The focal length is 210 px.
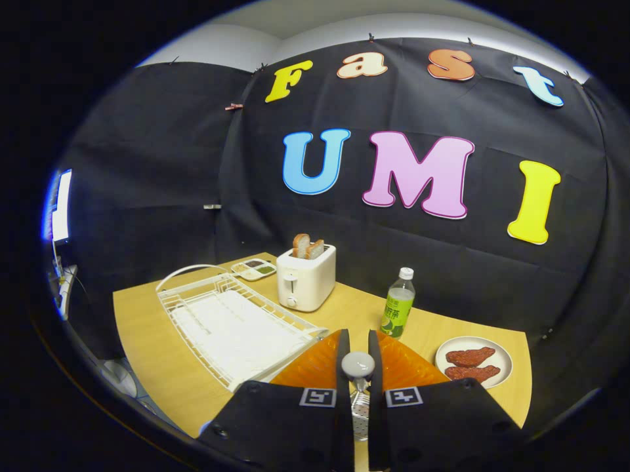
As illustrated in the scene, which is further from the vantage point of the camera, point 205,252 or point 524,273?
point 205,252

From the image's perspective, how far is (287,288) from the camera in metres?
0.538

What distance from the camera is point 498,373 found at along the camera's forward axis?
8.92 inches

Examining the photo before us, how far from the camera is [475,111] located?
1.383 ft

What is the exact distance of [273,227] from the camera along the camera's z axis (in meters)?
0.943

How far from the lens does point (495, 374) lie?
0.742 feet

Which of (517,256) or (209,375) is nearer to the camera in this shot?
(209,375)

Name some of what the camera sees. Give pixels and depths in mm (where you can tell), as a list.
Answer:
- white dish rack (231, 324): 474 mm
- spoon (357, 364): 82 mm
- orange plate (405, 367): 79 mm
- desk (159, 367)

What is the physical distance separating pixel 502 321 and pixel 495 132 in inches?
29.50

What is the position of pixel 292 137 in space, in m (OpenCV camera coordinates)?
(-0.114, -0.462, 0.805)

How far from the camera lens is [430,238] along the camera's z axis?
0.593m

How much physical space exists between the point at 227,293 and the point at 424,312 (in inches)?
23.94

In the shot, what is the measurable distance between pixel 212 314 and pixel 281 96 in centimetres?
104.9

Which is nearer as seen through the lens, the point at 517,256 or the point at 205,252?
the point at 517,256

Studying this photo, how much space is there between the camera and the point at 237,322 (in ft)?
1.601

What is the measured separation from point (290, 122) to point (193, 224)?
0.734 m

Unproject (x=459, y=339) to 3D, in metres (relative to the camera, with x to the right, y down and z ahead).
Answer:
(0.329, 0.288, 0.370)

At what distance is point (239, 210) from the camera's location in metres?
1.053
